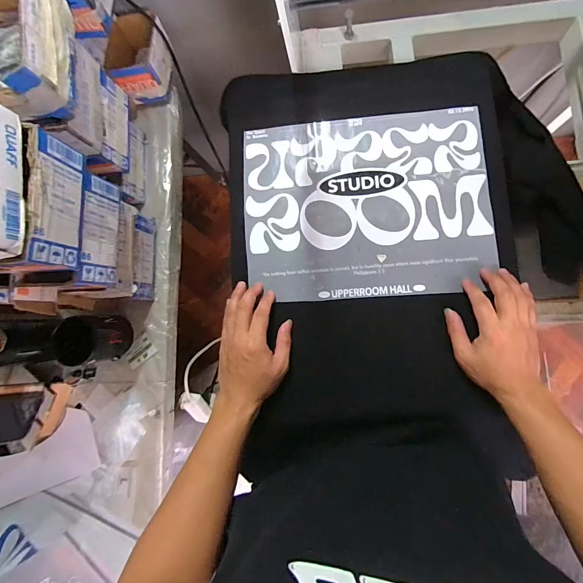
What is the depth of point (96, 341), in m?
0.548
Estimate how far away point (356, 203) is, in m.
0.486
